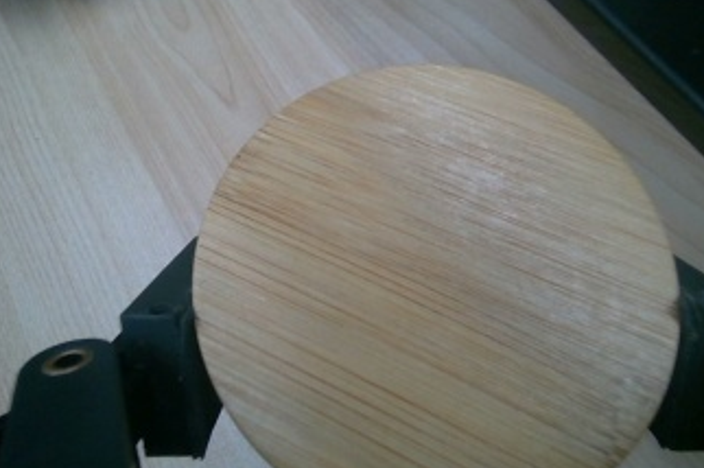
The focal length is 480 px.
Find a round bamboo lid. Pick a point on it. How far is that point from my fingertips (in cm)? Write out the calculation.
Where the fingertips would meet: pixel (406, 244), depth ≈ 11.2 cm
Round bamboo lid: pixel (436, 272), depth ≈ 6.0 cm
Forward = object depth - fingertip depth = 6.0 - 11.2 = -5.2 cm
Right of the fingertips ≈ 0.0 cm
Down from the fingertips ≈ 0.1 cm
Straight-line distance = sqrt(forward^2 + right^2 + down^2) = sqrt((-5.2)^2 + 0.0^2 + 0.1^2) = 5.2 cm
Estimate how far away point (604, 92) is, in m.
0.20
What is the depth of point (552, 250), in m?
0.06
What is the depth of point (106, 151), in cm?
18.8
